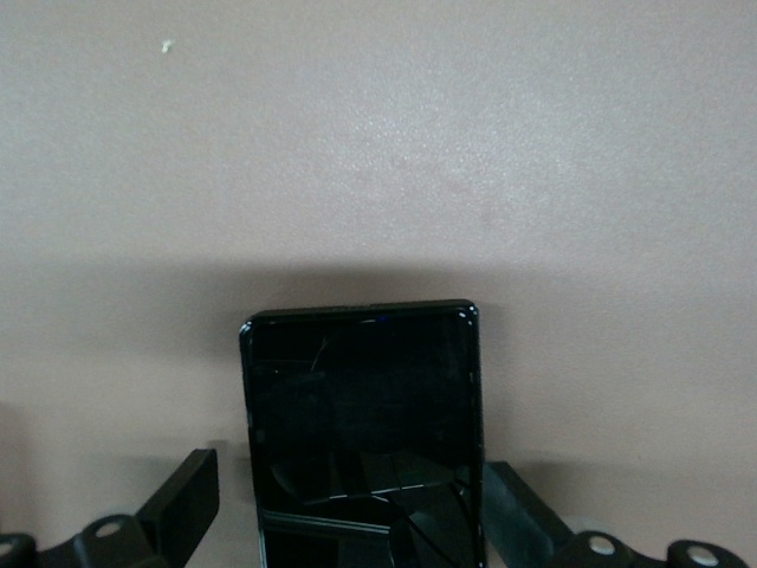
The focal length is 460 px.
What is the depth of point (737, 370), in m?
0.145
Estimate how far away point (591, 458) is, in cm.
15.0
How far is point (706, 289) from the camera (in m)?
0.141
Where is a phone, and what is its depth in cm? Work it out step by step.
Pixel: (363, 395)
Opposite edges: (249, 443), (481, 433)
Size in pixels = √((481 - 249)² + (443 - 433)²) = 232 px
Actual size ≈ 6.8 cm
Distance from the camera = focal length × actual size / size in pixels = 460 × 6.8 / 232 = 13.5 cm
